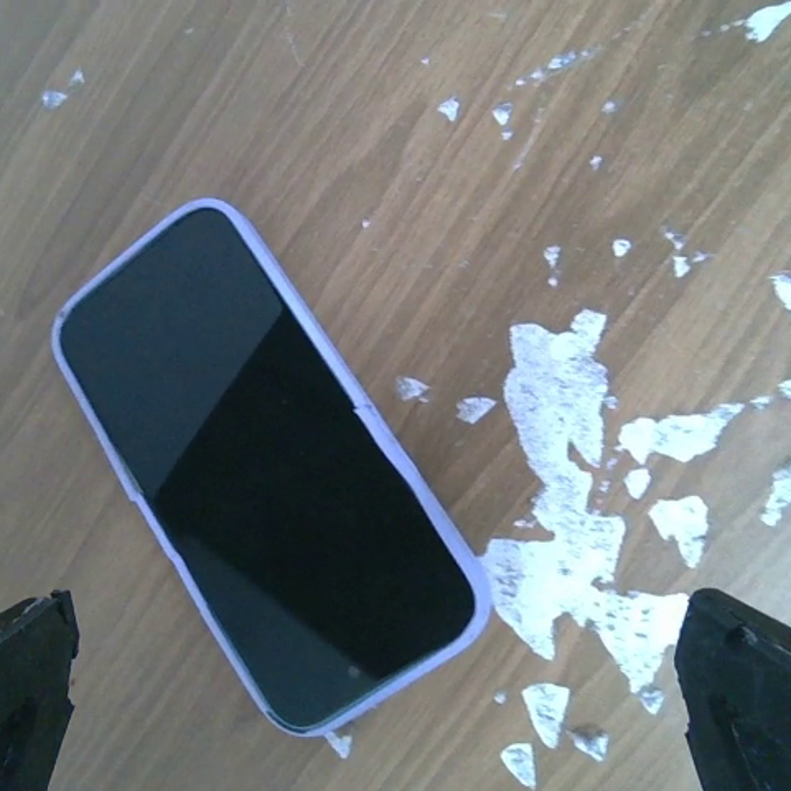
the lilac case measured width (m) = 0.077
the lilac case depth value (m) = 0.186
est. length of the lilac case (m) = 0.150
